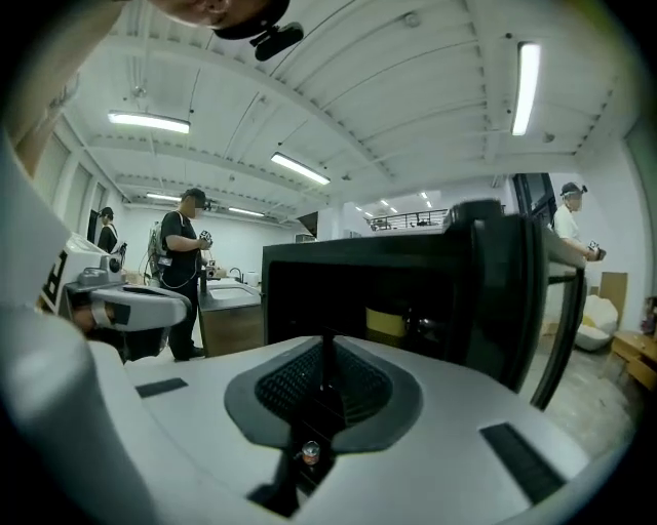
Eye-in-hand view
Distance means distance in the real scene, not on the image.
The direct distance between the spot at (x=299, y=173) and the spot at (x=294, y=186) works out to 0.47 m.
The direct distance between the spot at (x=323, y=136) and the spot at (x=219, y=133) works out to 1.63 m.
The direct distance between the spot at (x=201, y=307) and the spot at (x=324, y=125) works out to 2.17 m.
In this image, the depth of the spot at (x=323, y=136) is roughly 1.96 m.
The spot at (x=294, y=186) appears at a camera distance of 3.47 m.
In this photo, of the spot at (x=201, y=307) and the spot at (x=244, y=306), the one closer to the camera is the spot at (x=201, y=307).
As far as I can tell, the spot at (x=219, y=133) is 1.66 m from the camera.
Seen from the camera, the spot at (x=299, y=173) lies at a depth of 3.05 m.
